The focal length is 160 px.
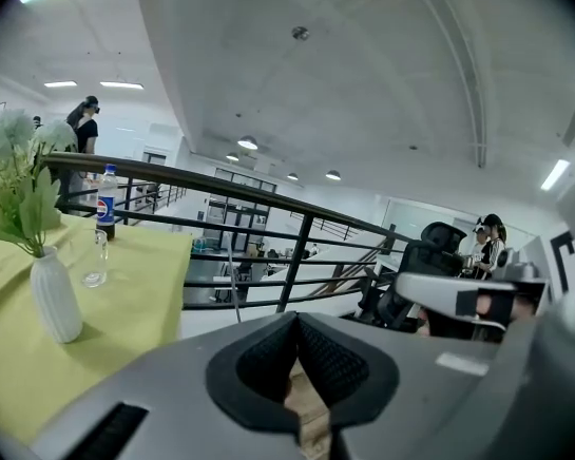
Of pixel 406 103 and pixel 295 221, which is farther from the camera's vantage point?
pixel 295 221

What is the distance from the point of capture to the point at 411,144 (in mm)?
2689

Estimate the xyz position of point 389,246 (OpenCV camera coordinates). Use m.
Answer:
(1.344, 0.210, 1.876)

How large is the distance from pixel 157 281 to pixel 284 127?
195.77 inches

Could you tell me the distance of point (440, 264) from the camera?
742mm

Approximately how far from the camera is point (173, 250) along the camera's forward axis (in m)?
0.495

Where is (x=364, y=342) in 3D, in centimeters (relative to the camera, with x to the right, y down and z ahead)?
(3.4, 5.0, 5.8)

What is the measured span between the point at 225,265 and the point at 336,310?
532.6 centimetres

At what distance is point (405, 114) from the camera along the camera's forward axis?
2.150 meters

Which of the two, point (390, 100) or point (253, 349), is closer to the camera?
point (253, 349)

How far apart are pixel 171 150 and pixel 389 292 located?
19.332ft

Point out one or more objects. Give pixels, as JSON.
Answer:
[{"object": "broom handle", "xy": [233, 285]}]

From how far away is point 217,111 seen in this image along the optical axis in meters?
3.565

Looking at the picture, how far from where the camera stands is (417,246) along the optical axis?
0.840m

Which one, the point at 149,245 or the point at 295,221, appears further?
the point at 295,221

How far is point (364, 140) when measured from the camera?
11.436 feet

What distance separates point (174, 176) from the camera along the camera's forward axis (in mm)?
635

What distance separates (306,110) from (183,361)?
14.469 feet
